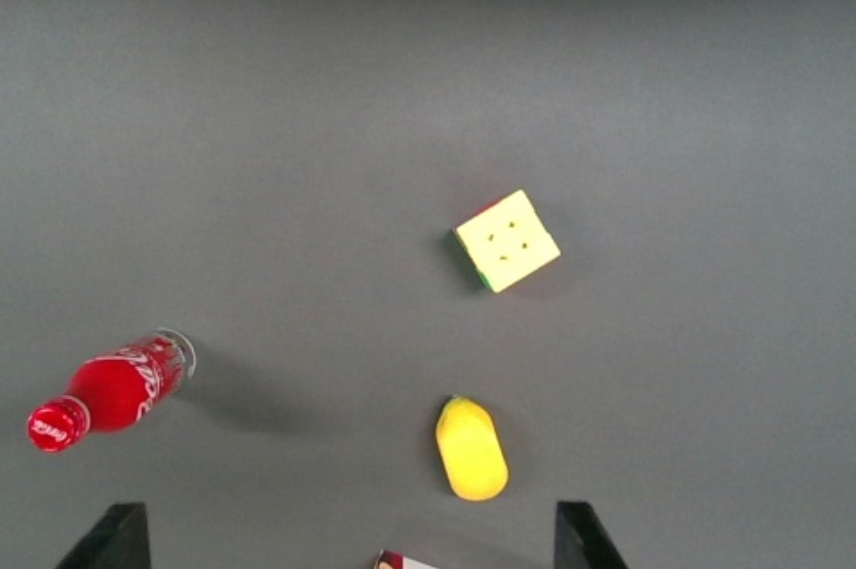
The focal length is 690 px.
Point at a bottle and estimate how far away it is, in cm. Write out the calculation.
Position in the image: (111, 392)
Opposite edges: (94, 358), (128, 427)
Size in the image = sqrt((128 - 94)^2 + (427 - 358)^2) = 77 px
Actual size: about 5.1 cm
Distance from the camera = focal length * actual size / size in the image = 690 * 5.1 / 77 = 45.7 cm
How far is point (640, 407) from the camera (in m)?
0.573
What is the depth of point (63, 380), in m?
0.575
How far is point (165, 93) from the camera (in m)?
0.555
